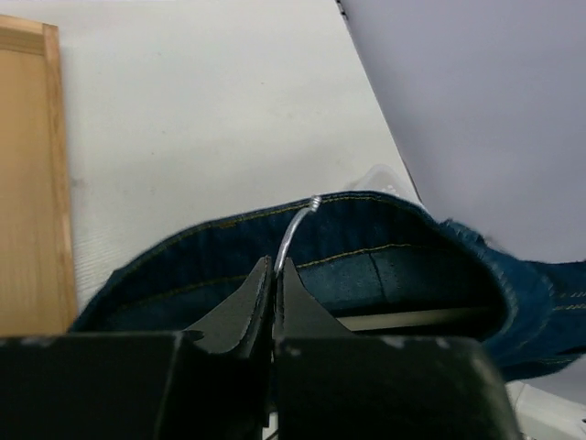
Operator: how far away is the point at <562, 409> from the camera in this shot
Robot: Approx. 18.1 in
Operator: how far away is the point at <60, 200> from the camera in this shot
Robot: Approx. 16.0 in
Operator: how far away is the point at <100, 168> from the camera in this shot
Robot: Approx. 18.9 in
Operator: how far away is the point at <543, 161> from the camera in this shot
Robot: Approx. 24.8 in
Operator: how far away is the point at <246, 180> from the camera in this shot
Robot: Approx. 23.4 in
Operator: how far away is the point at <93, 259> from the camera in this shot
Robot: Approx. 18.1 in
